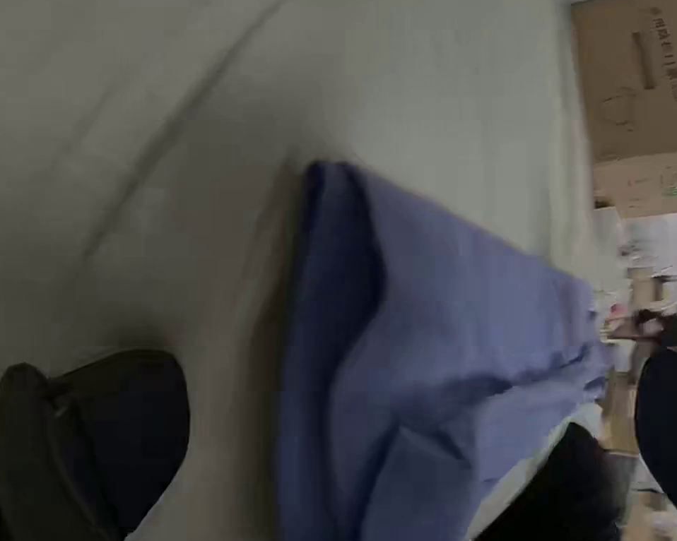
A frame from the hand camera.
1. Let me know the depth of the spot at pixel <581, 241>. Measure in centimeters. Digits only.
67.5
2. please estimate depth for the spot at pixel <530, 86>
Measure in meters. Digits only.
0.367
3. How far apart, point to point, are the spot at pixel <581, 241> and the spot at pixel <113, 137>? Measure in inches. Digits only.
31.0
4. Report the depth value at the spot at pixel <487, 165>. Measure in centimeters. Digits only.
25.1
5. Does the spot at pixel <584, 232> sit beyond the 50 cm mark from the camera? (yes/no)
Yes
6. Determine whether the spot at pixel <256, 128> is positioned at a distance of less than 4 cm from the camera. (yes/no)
No
